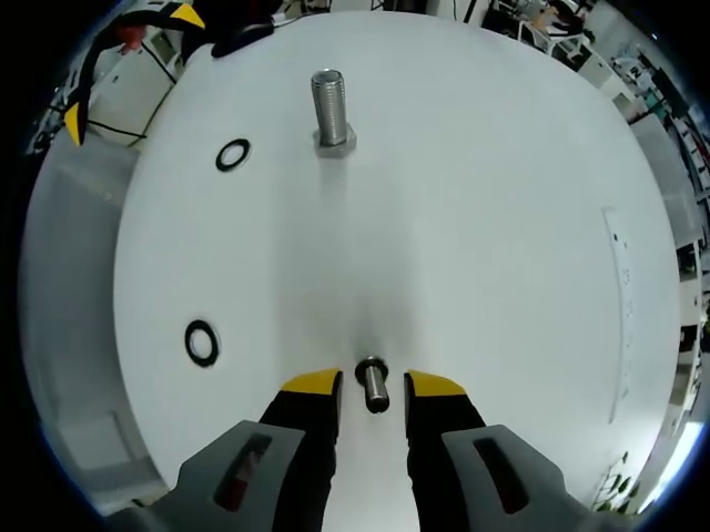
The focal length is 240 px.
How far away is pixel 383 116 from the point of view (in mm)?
170

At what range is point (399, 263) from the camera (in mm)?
150

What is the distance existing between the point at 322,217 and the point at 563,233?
0.696 ft

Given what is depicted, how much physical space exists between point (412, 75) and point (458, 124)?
0.274ft

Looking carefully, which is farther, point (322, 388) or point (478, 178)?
point (478, 178)

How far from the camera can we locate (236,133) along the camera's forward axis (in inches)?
6.55

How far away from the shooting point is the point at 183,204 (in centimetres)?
15.4

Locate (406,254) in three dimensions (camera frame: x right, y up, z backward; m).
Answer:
(0.028, 0.011, -0.151)

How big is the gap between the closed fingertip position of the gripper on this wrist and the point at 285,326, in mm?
62

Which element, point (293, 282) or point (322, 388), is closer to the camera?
point (322, 388)

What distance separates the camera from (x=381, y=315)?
0.144 metres

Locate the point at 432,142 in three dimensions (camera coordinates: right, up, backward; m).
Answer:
(0.056, 0.105, -0.167)

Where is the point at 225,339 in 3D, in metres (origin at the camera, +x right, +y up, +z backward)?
(-0.096, -0.048, -0.139)

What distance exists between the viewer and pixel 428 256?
151 millimetres

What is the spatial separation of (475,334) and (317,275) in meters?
0.112

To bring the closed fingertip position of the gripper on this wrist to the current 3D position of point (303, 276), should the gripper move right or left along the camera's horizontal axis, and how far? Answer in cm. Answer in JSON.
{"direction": "left", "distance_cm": 4.3}

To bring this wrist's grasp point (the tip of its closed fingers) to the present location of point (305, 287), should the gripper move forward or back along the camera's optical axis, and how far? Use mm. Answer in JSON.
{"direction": "forward", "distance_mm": 20}

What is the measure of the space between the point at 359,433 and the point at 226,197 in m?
0.198

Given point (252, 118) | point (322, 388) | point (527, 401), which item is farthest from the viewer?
point (252, 118)

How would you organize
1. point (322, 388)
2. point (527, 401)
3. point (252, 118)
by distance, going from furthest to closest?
1. point (252, 118)
2. point (527, 401)
3. point (322, 388)

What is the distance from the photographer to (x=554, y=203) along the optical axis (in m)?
0.163

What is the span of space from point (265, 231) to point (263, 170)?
5.3 centimetres

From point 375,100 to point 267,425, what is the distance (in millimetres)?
240

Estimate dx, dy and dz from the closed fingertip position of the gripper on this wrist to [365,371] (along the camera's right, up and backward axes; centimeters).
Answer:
(-0.3, 0.2, -0.6)

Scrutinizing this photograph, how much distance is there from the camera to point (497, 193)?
0.161 metres

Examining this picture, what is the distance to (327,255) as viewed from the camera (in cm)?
15.0
